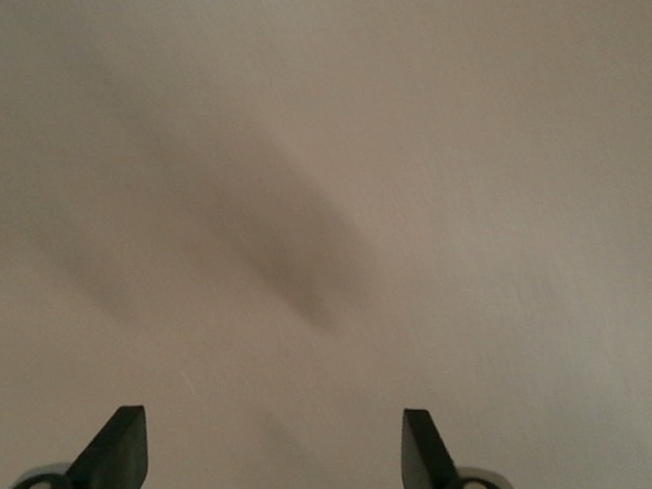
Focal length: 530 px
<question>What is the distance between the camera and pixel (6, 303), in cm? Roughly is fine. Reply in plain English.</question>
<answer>From the lens, pixel (6, 303) is about 22 centimetres away.</answer>
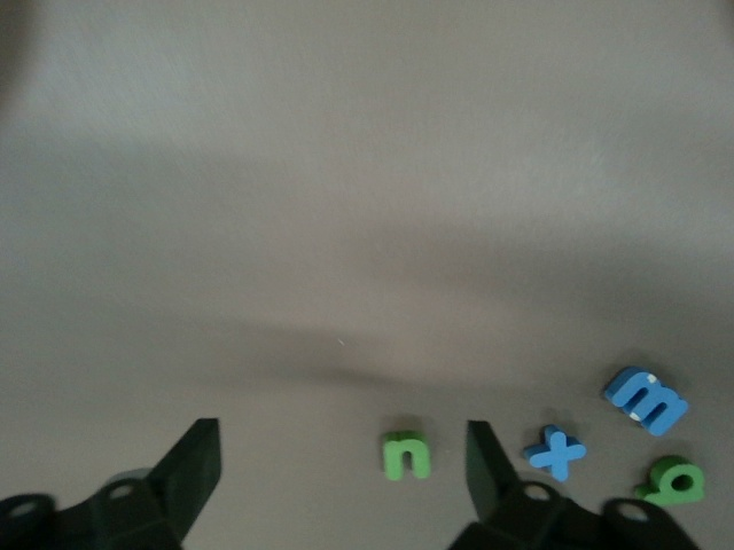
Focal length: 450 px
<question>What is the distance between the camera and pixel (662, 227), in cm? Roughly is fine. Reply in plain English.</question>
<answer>From the lens, pixel (662, 227) is about 21 centimetres away.</answer>
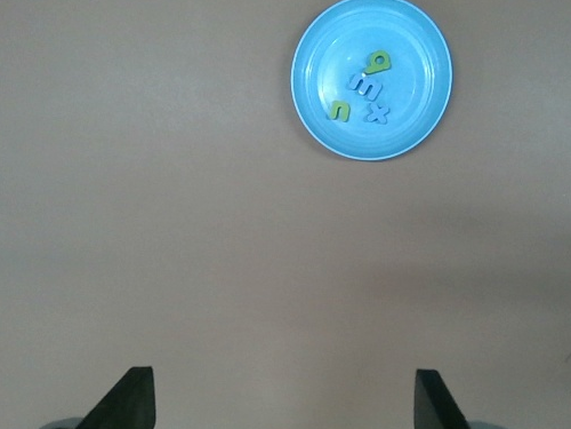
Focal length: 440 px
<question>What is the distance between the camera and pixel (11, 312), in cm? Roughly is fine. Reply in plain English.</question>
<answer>From the lens, pixel (11, 312) is about 68 centimetres away.</answer>
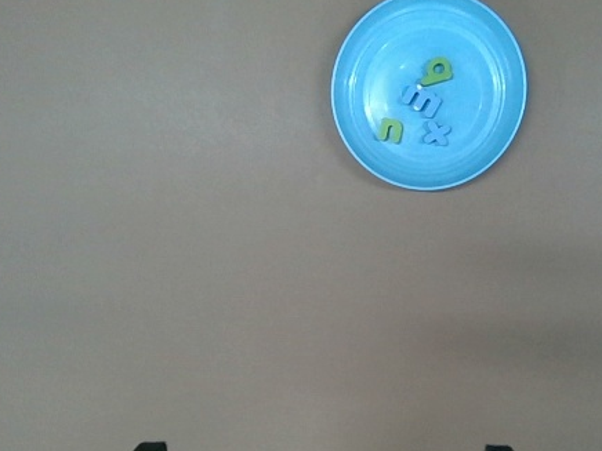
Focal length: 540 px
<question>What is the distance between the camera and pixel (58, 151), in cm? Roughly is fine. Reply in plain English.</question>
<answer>From the lens, pixel (58, 151) is about 65 centimetres away.</answer>
